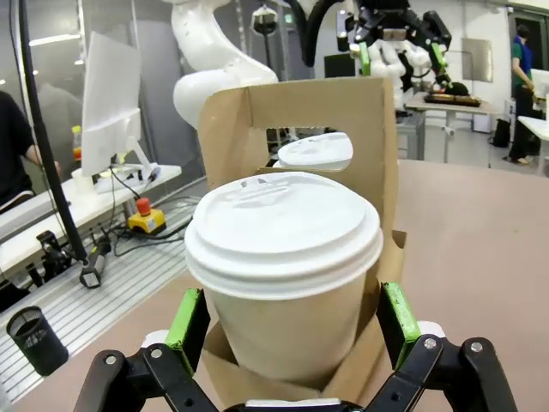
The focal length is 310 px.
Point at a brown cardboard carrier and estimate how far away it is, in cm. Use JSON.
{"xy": [355, 106], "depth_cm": 16.4}
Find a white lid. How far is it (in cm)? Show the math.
Position in the image: (290, 235)
Opposite edges: (185, 245), (379, 227)
Size in the image = √((379 - 185)² + (245 - 227)²) = 195 px
Actual size ≈ 7.5 cm
Distance from the camera = focal length × actual size / size in the image = 310 × 7.5 / 195 = 11.9 cm
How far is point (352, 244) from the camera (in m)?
0.108
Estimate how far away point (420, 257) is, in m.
0.370
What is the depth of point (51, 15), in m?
1.904
